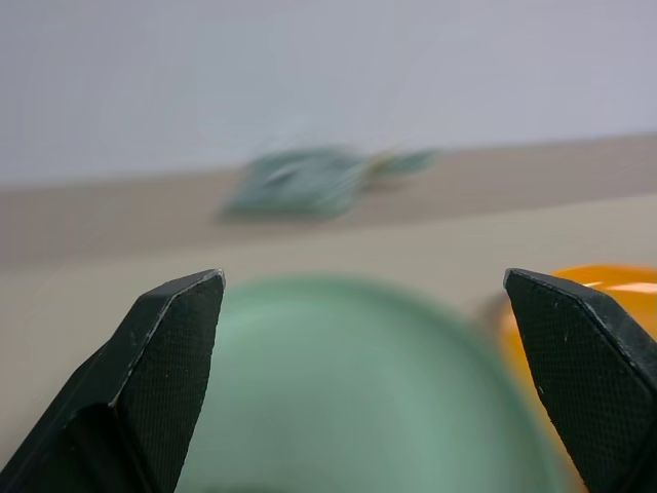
**Depth of point (129,478) from the viewer, in mm?**
62

**what is distance of point (648,342) to the camera
(Unit: mm)**
64

**Which of point (346,219) and point (167,356) is at the greater distance from the camera?**
point (346,219)

**What's the additional depth of point (268,169) compared with point (616,413), in mm?**
406

**Tell me the distance from the viewpoint to point (620,410). (Unit: mm)**
62

**What distance is there between point (346,219) and point (268,169), in mm?**
144

